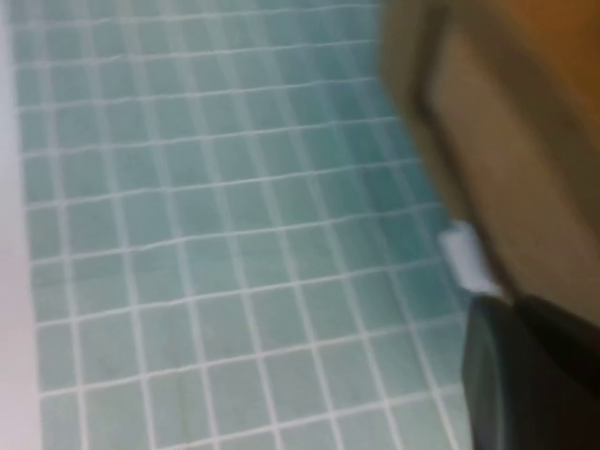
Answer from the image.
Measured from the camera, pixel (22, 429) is 14 inches away.
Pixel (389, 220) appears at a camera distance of 18 inches.
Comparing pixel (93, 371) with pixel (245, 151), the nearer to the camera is pixel (93, 371).
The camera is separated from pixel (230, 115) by 19 inches.
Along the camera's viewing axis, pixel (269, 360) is 15 inches out.
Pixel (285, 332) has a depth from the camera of 16 inches.
